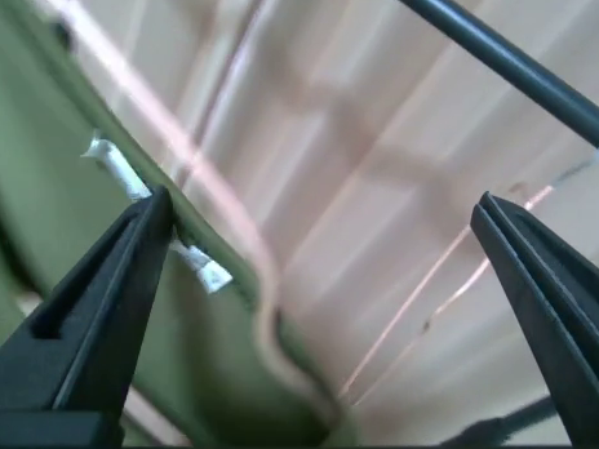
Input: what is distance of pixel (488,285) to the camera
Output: 62.0 cm, roughly.
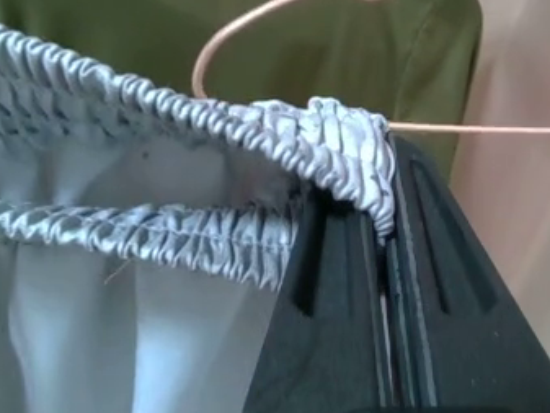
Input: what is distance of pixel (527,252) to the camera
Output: 54.5 cm, roughly.
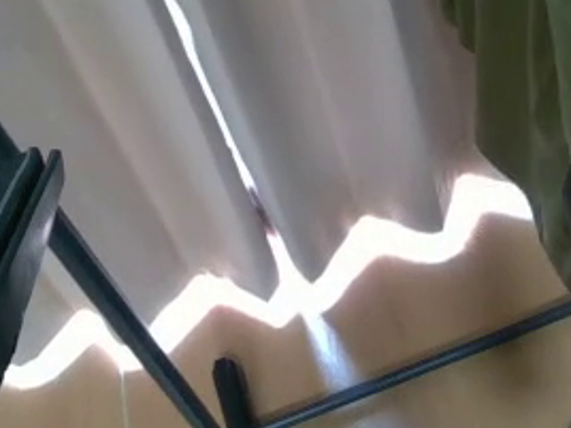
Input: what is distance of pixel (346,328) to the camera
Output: 92.2 cm, roughly.
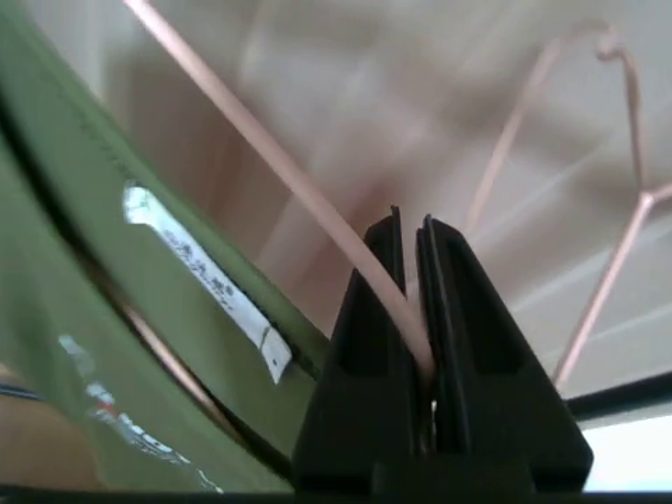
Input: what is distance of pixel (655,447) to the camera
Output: 92.2 cm, roughly.
